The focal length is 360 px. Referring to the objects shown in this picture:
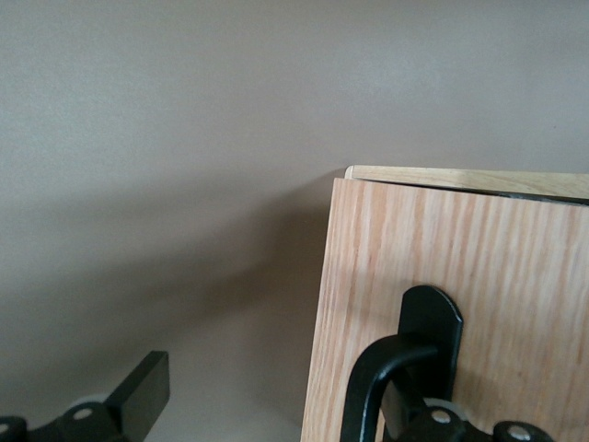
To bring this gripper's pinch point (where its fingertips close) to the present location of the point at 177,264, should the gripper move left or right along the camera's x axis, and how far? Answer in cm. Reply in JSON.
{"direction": "left", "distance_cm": 10.5}

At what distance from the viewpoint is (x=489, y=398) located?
138mm

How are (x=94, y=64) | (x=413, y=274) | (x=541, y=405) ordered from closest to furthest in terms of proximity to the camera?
(x=541, y=405)
(x=413, y=274)
(x=94, y=64)

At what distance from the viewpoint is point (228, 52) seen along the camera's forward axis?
1.107ft

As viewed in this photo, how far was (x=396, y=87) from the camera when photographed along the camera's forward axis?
1.431 feet

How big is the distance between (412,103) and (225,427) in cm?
44.9

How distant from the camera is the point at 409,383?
0.391 feet

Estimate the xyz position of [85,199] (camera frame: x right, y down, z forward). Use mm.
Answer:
(-180, -23, 301)

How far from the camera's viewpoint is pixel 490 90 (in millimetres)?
517

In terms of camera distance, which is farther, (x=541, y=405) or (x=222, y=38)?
(x=222, y=38)

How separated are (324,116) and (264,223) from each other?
0.14m

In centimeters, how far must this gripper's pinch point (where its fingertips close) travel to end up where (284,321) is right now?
26.0

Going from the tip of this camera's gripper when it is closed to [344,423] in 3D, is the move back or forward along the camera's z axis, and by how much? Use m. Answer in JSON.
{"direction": "back", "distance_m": 0.018}

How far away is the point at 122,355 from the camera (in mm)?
336

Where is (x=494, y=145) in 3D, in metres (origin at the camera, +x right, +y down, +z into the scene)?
(0.302, -0.124, 0.542)

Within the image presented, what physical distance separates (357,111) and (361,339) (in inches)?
11.67

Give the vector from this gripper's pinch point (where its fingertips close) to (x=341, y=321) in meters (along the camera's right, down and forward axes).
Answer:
(0.038, 0.004, 0.045)

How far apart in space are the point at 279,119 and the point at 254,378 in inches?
11.43

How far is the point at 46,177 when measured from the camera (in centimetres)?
28.6

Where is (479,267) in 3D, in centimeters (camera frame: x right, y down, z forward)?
(7.4, 1.7, 14.5)

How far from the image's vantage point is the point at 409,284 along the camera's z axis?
0.556ft

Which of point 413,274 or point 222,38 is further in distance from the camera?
point 222,38

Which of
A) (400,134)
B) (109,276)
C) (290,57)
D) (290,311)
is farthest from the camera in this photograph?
(400,134)

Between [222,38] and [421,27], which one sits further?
[421,27]

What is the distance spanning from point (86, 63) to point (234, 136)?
0.13 meters

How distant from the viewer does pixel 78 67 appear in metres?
0.28

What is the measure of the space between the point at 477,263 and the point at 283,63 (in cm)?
29.7
